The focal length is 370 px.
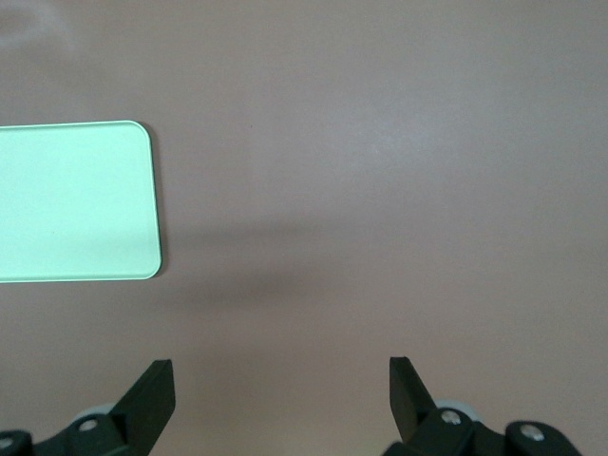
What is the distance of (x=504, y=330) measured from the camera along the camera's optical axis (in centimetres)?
61.7

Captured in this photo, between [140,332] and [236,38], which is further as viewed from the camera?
[140,332]

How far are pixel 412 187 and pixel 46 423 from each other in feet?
2.629

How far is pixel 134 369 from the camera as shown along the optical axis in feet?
2.182

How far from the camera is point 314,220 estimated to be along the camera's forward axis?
60.8 centimetres

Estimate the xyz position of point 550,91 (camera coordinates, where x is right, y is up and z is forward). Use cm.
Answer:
(37.5, 21.2, 55.8)

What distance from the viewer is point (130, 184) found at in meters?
0.613

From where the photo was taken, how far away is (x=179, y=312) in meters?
0.644

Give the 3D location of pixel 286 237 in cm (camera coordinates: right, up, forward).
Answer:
(-3.3, -1.4, 61.5)

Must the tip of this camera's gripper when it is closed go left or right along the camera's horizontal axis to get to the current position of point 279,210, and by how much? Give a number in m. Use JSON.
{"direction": "left", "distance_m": 0.033}

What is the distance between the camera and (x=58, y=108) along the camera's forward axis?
0.603 metres

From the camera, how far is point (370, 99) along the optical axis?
0.575 metres

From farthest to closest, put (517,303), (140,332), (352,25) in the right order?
(140,332)
(517,303)
(352,25)

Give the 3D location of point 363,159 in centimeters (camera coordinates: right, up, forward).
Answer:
(9.1, 11.3, 58.9)

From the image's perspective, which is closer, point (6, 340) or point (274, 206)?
point (274, 206)

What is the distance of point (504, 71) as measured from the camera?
558 mm

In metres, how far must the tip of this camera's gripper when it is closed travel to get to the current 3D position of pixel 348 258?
0.457

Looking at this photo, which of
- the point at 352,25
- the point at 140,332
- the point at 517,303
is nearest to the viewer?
the point at 352,25

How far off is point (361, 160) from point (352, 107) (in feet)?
0.271

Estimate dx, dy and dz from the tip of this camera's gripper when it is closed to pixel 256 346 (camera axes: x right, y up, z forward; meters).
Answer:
(-0.078, -0.146, 0.482)

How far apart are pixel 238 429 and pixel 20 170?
594 millimetres

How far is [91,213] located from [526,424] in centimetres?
68.1

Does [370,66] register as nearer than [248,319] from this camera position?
Yes

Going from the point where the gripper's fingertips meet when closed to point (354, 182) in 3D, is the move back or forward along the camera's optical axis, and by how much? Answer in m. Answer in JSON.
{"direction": "forward", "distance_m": 0.431}

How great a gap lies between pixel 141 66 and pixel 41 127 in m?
0.200

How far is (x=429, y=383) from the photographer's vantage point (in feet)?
2.093

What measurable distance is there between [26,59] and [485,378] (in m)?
0.937
